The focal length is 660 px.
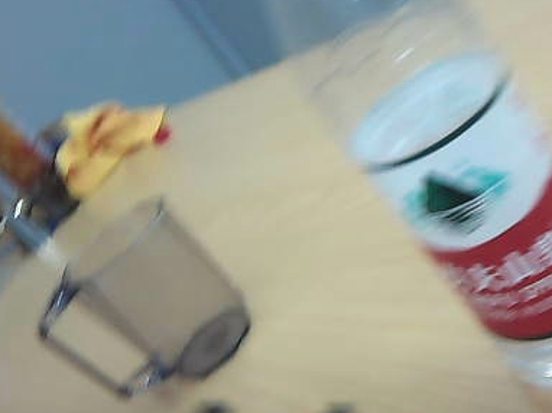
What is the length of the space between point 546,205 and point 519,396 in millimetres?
99

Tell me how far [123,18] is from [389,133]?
260.6cm

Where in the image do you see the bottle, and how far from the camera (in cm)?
(479, 191), 20.5 cm

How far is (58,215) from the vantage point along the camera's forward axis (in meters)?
1.072

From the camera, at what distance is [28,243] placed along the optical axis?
1049mm

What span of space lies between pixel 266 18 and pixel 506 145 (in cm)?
248.0

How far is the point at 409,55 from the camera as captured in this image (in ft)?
0.629

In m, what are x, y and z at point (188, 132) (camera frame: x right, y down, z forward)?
(-0.132, -0.114, 1.015)

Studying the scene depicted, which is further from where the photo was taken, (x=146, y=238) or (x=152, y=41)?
(x=152, y=41)

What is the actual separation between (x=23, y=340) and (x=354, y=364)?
0.487 m

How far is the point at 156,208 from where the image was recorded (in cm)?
43.2

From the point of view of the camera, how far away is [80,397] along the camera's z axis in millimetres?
533

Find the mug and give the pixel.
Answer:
(152, 290)

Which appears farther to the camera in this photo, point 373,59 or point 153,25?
point 153,25

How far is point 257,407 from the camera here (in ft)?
1.238

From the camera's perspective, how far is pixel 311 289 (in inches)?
17.32

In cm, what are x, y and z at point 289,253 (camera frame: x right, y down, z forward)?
(1.0, 3.5, 49.8)

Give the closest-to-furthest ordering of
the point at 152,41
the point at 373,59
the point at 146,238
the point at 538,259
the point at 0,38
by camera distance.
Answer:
the point at 373,59, the point at 538,259, the point at 146,238, the point at 0,38, the point at 152,41

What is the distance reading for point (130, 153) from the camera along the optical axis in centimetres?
115.3
